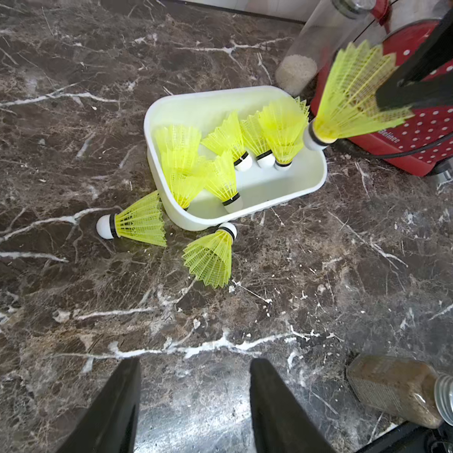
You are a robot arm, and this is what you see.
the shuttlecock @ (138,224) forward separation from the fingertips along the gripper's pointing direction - 19.0 cm
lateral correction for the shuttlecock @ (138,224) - left
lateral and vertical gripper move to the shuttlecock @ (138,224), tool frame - left by 6.2 cm, down by 3.7 cm
